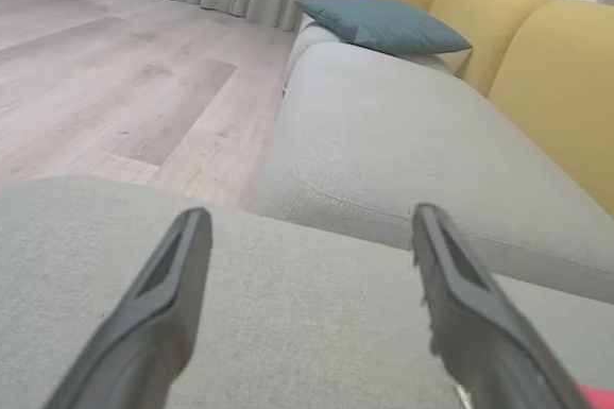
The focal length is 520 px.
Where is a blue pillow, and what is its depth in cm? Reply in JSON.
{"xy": [384, 23], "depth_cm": 168.8}
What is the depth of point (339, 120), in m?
0.846
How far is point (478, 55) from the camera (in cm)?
177.4
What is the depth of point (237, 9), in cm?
368.1
